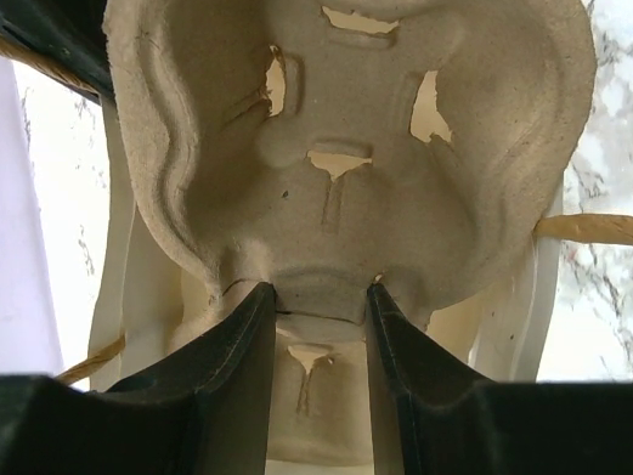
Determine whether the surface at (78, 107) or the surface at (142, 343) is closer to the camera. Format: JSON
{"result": "surface at (142, 343)"}
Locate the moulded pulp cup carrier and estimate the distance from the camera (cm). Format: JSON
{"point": [352, 120], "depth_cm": 15}
